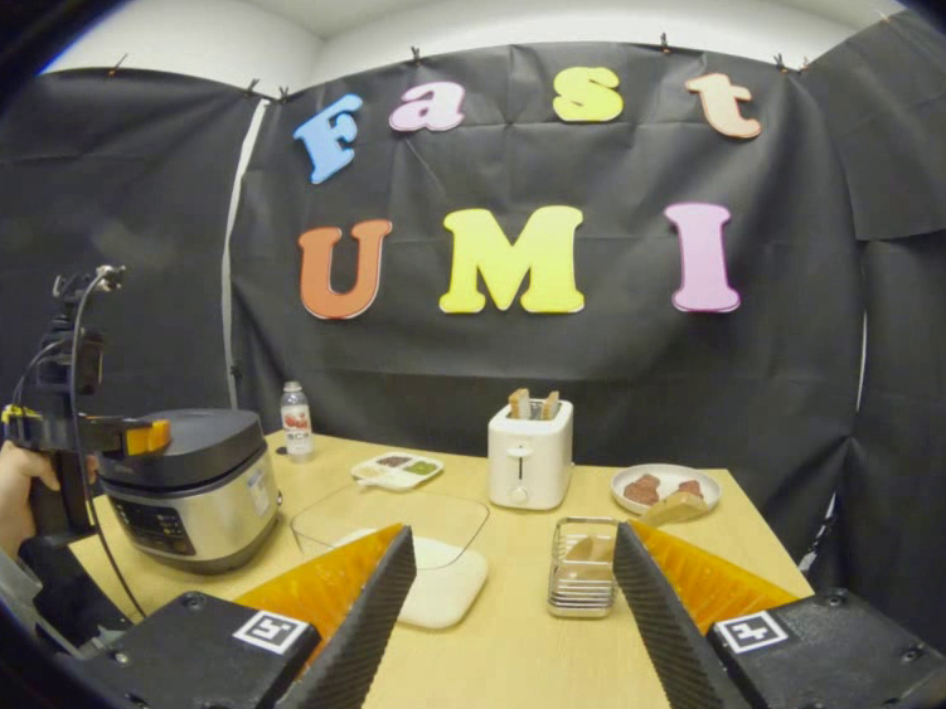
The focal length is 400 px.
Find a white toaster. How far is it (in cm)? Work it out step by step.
Location: (525, 466)
Edge pixels: (486, 448), (572, 451)
Apparent size = √((572 − 486)² + (451 − 448)²) = 86 px
True size ≈ 13.8 cm
Distance from the camera = focal length × true size / apparent size = 400 × 13.8 / 86 = 64.2 cm
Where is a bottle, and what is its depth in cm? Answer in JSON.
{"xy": [292, 416], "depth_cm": 76.6}
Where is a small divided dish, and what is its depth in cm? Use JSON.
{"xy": [398, 466], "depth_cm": 79.4}
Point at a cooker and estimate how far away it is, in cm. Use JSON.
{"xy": [192, 491], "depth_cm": 32.7}
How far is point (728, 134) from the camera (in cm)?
79.7
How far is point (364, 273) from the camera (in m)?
1.01
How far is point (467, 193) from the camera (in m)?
0.97
